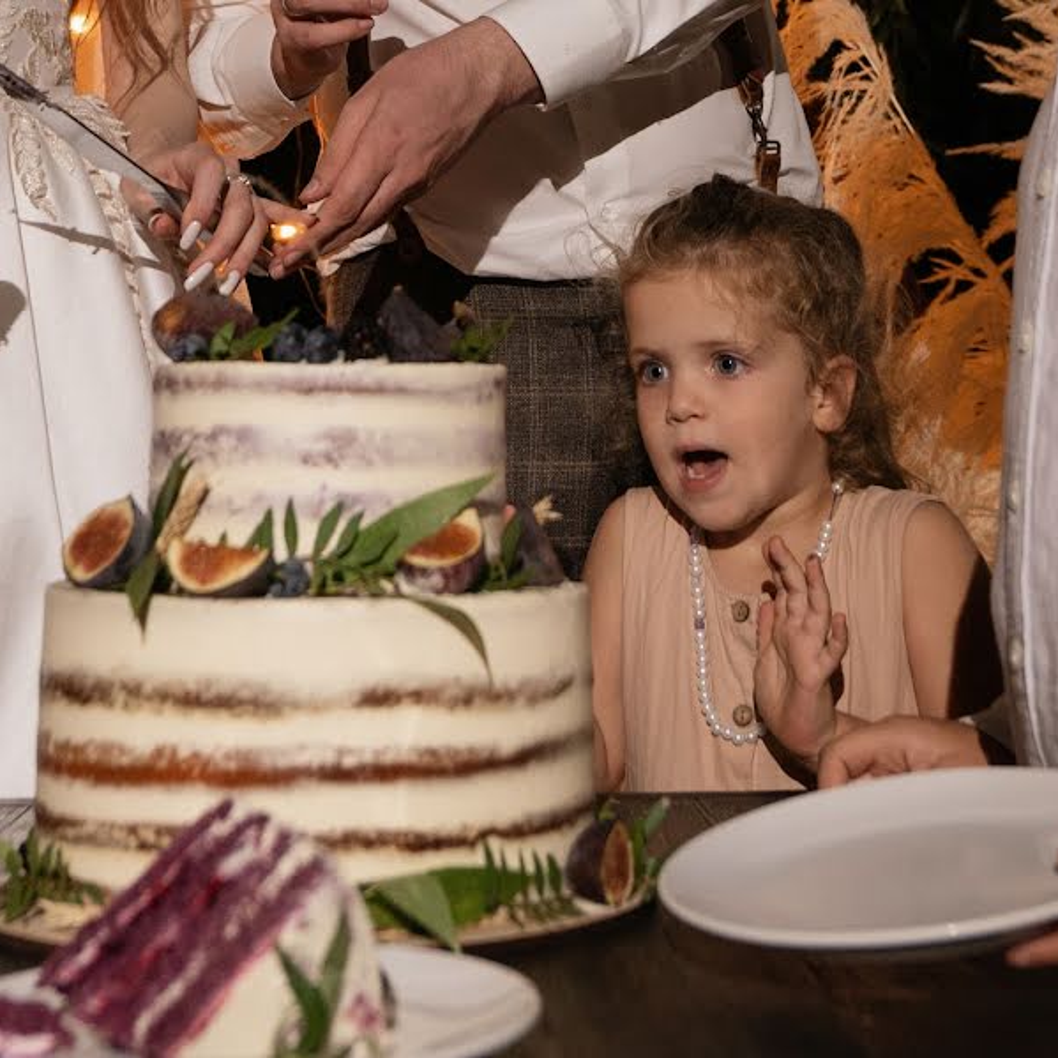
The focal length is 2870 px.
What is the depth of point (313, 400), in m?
1.347
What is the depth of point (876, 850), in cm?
127.1
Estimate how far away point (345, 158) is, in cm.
202.7
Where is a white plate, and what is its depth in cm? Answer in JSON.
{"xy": [903, 864], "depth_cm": 124.9}
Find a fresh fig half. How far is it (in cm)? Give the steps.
Position in the image: (219, 569)
Opposite edges: (165, 562), (272, 574)
Span in the image = √((272 − 165)² + (574 − 562)²) = 108 px
True span ≈ 4.9 cm
Depth = focal length × true span ÷ span in the image = 2870 × 4.9 ÷ 108 = 130.2 cm
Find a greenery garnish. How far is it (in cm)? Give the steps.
Position in the image: (470, 896)
Opposite edges: (368, 908), (566, 885)
Span in the image = √((566 − 368)² + (908 − 885)²) = 199 px
True span ≈ 8.9 cm
Depth = focal length × true span ÷ span in the image = 2870 × 8.9 ÷ 199 = 128.4 cm
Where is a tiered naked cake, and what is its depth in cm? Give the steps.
Position in the image: (313, 657)
Opposite edges: (37, 795), (530, 520)
Span in the image = √((530 − 37)² + (795 − 520)²) = 565 px
True span ≈ 25.7 cm
Depth = focal length × true span ÷ span in the image = 2870 × 25.7 ÷ 565 = 130.5 cm
